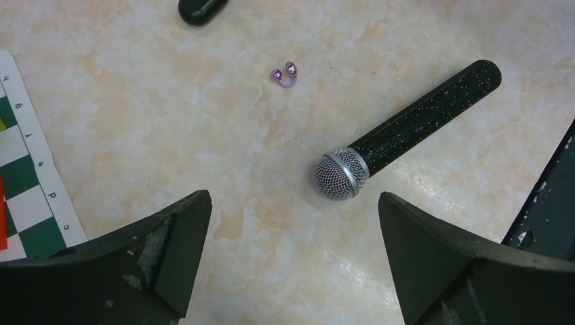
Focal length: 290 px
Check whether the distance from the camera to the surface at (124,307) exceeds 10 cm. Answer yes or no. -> no
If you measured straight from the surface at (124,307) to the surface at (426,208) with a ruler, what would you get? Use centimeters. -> approx. 30.7 cm
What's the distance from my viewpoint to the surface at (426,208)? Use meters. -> approx. 0.317 m
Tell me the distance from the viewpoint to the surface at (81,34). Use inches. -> approx. 13.4 in
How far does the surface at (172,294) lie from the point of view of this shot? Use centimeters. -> approx. 10.5 cm
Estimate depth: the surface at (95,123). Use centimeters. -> approx. 32.1 cm
